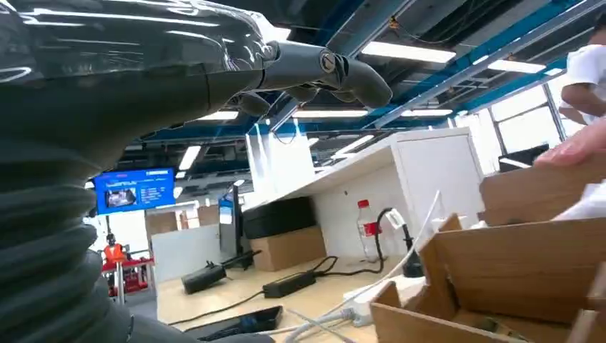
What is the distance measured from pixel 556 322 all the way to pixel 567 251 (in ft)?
0.139

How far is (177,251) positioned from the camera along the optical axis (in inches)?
58.03

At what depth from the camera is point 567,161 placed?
18.9 cm

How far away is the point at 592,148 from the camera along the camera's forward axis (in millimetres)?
182

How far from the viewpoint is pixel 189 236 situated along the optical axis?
1509 mm

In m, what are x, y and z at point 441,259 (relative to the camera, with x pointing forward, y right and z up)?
(0.215, 0.092, -0.058)

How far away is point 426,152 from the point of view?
0.537 metres

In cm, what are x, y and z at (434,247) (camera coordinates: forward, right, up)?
(21.7, 8.8, -5.0)

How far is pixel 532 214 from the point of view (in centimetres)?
20.8

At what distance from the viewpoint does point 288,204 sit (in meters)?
1.091

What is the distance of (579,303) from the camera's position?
0.151m

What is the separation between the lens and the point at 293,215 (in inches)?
42.79

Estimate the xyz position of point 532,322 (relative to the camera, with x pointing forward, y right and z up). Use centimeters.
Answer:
(17.1, 12.5, -8.2)

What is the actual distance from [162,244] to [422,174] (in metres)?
1.345

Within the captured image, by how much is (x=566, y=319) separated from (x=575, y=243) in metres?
0.042

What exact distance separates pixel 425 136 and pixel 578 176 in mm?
374
